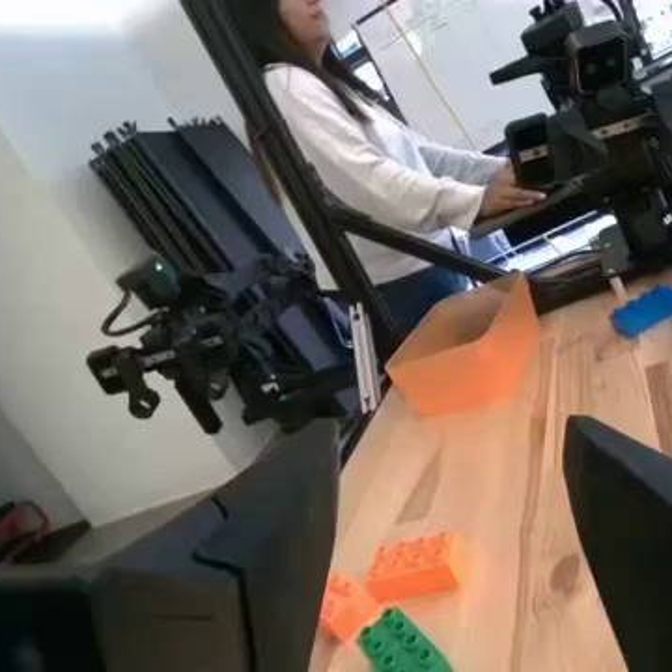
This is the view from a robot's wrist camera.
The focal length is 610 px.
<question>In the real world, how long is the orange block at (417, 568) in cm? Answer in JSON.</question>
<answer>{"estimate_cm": 6.6}</answer>
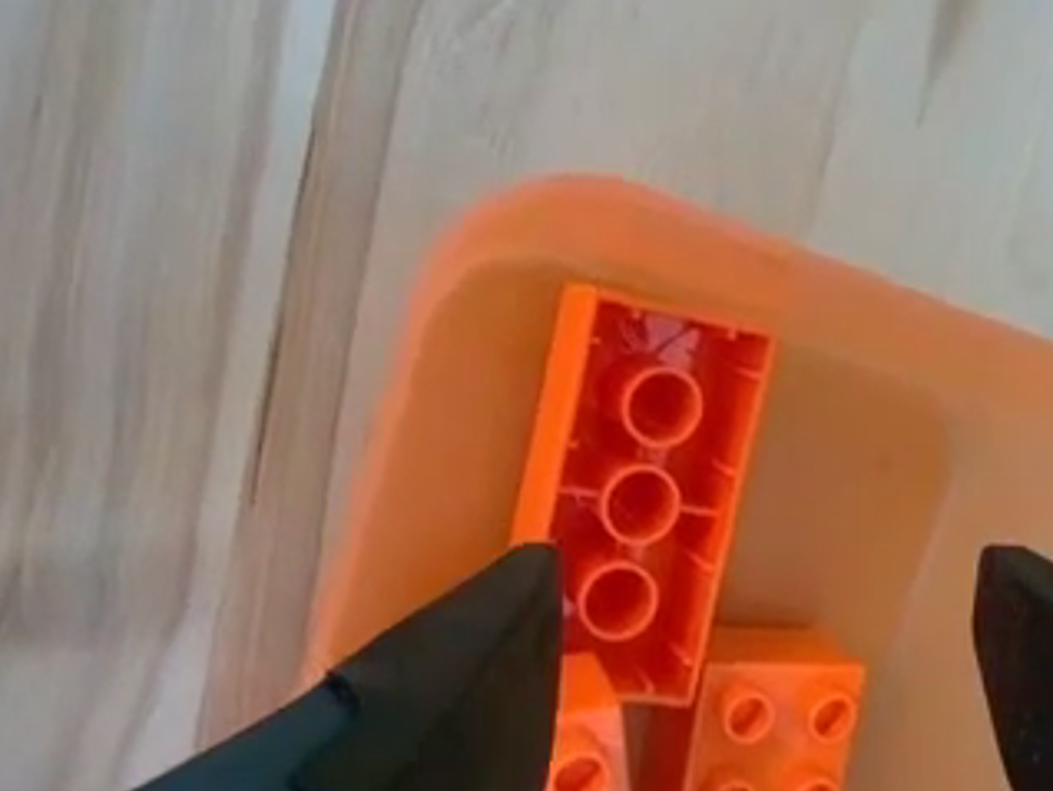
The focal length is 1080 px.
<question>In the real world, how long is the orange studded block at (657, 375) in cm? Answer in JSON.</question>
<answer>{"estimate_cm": 5.4}</answer>
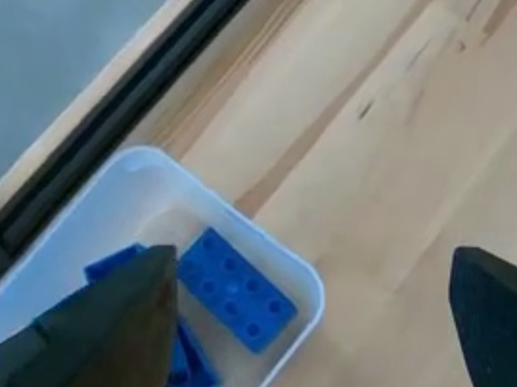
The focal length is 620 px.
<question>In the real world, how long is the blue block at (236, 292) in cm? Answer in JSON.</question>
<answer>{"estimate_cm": 6.5}</answer>
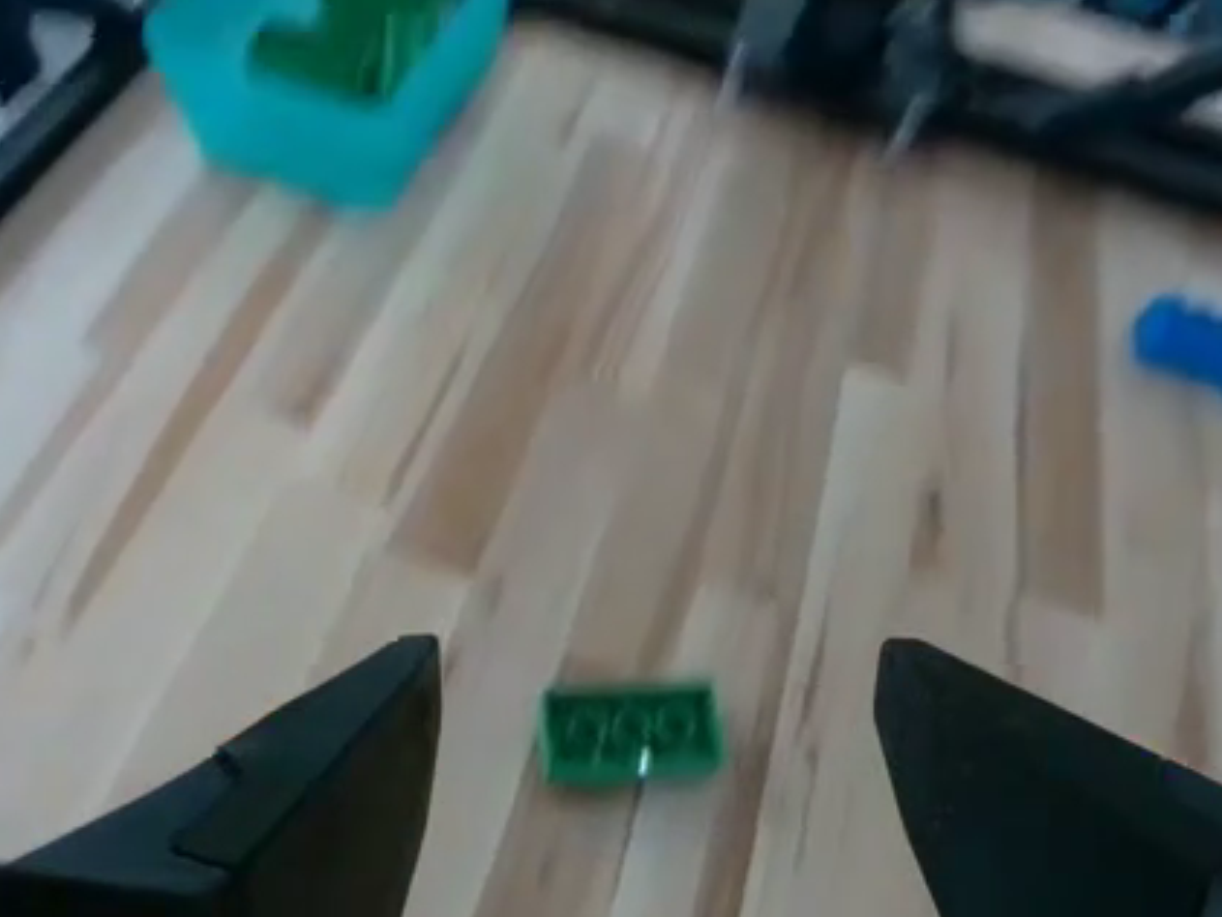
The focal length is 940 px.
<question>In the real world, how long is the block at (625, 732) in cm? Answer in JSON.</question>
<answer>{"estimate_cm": 6.7}</answer>
